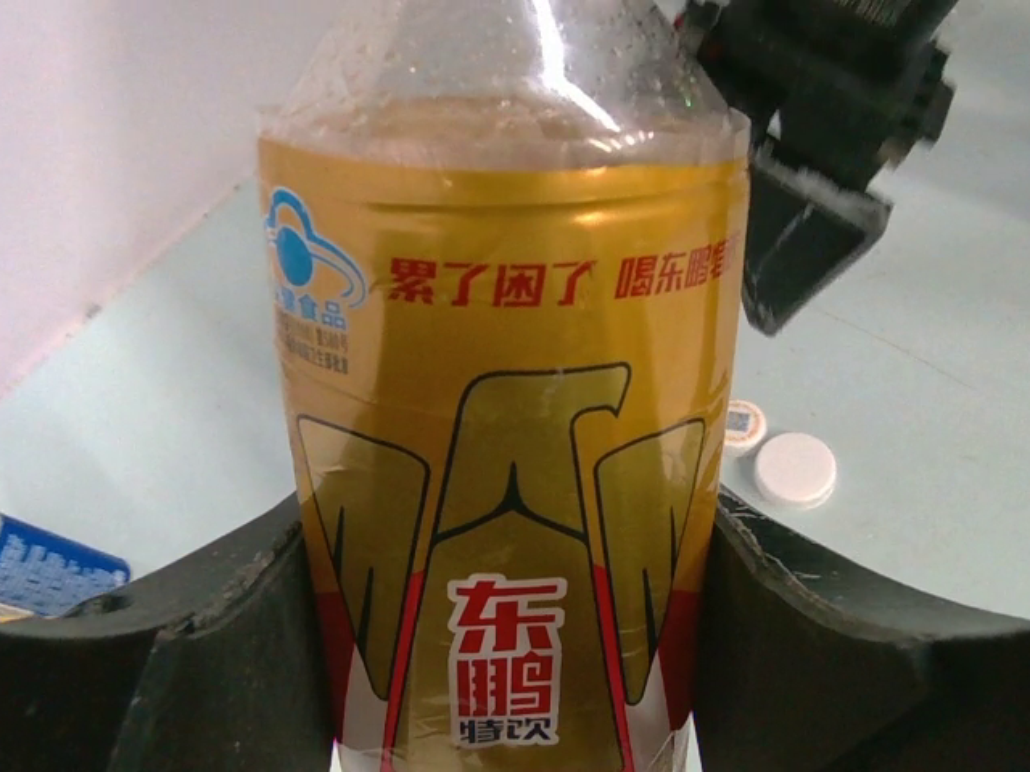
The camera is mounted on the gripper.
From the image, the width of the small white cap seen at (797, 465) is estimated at 0.039m.
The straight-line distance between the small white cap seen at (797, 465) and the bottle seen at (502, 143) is 0.320m.
